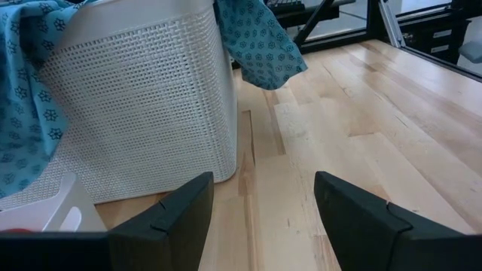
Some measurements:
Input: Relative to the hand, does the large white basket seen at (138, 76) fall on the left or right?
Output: For the large white basket seen at (138, 76), it's left.
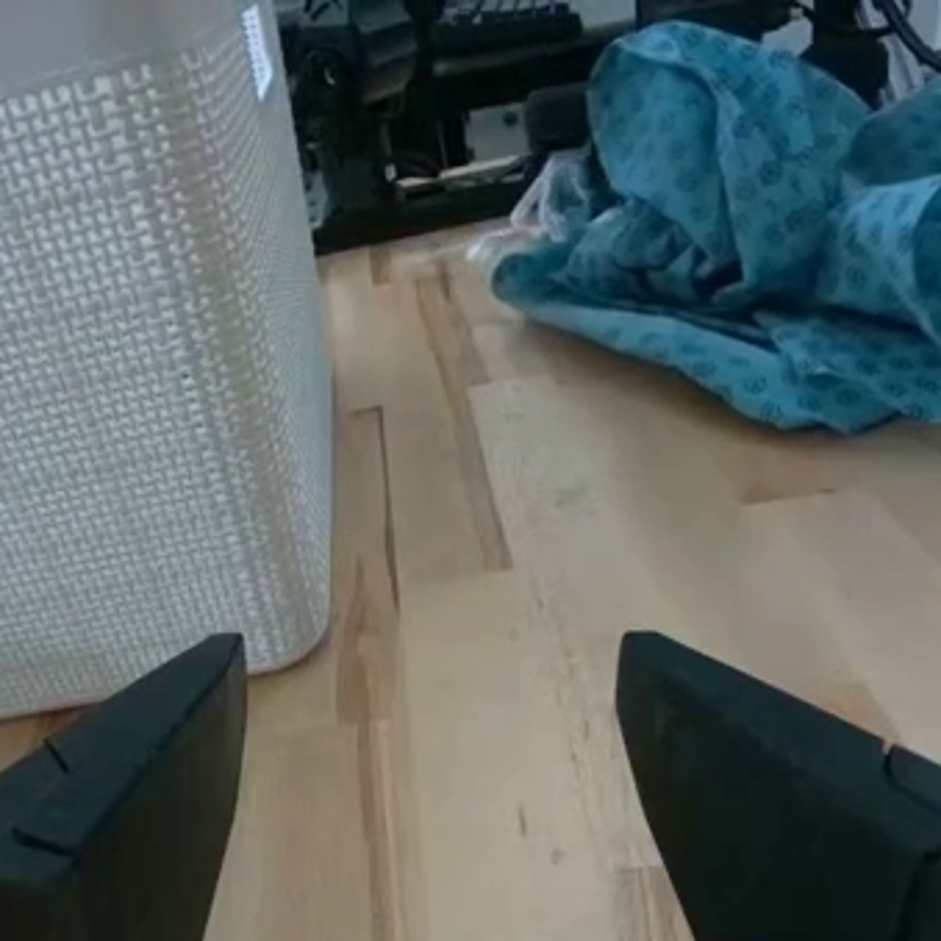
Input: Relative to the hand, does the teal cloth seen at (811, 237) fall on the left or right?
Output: For the teal cloth, it's right.
